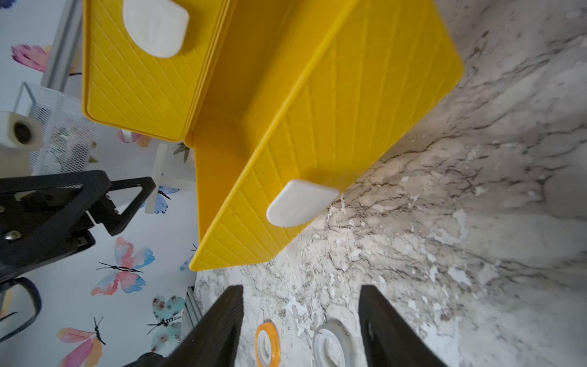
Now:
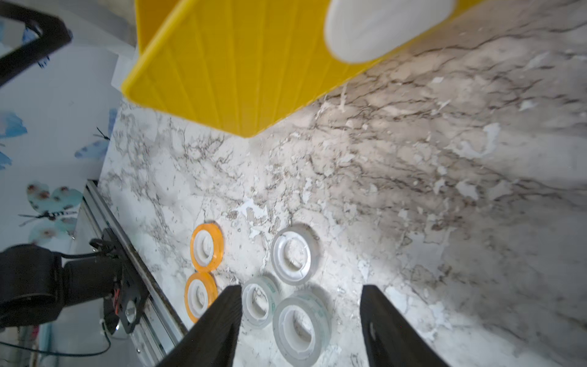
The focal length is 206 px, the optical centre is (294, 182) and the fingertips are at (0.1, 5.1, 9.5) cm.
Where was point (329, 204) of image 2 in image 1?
[351, 298]
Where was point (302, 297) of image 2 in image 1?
out of view
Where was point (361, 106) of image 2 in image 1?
[356, 207]
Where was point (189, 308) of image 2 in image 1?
out of view
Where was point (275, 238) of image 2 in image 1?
[314, 336]
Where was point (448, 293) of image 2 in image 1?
out of view
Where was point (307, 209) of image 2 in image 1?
[335, 304]
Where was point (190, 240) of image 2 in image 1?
[255, 340]
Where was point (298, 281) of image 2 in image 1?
out of view
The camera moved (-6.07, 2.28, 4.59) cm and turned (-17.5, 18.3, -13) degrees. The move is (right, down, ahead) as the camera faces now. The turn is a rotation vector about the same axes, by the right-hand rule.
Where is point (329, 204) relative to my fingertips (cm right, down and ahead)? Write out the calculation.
Match in image 1: (351, 298)
Lens distortion: small
Corrected for the turn = (351, 298) rotated by (17.5, -18.3, 13) degrees = (264, 226)
Disparity in x = 264 − 329 = -65 px
Pixels from centre = 264 − 294 = -30 px
Depth = (focal length × move right − pixels from centre × move ahead) ÷ disparity = (206 × (-6.07) − (-30) × 4.59) ÷ (-65) = (-1250.42 − (-137.7)) ÷ (-65) = -1112.72 ÷ (-65) = 17.1 cm
Right of the camera = (x − centre x) × depth ÷ focal length = (329 − 294) × 17.1 ÷ 206 = 2.9 cm
Down from the camera = (y − centre y) × depth ÷ focal length = (204 − 182) × 17.1 ÷ 206 = 1.8 cm
From the fingertips = (right, down, depth) − fingertips = (2.9, 1.8, 17.1) − (0.1, 5.1, 9.5) = (2.8, -3.3, 7.6) cm
Between the fingers? no
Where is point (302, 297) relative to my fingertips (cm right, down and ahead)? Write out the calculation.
Match in image 1: out of view, so can't triangulate
Depth by eye ≈ 16.9 cm
Right of the camera ≈ 0.6 cm
Down from the camera ≈ 8.8 cm
From the fingertips = (right, down, depth) − fingertips = (0.6, 8.8, 16.9) − (0.1, 5.1, 9.5) = (0.5, 3.7, 7.4) cm
Between the fingers? no
